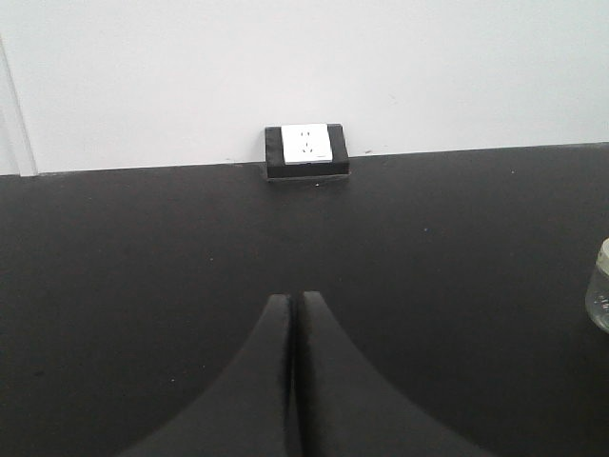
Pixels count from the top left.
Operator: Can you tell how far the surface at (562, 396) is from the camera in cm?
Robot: 38.7 cm.
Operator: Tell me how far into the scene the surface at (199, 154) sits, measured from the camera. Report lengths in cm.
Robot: 88.6 cm.
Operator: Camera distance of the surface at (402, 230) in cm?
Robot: 64.6 cm.
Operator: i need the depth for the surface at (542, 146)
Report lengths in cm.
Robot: 94.2 cm.
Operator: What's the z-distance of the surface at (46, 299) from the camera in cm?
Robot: 52.2 cm.
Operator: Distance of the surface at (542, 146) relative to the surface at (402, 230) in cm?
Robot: 47.9 cm.
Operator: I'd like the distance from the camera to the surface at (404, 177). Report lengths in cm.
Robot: 81.7 cm.
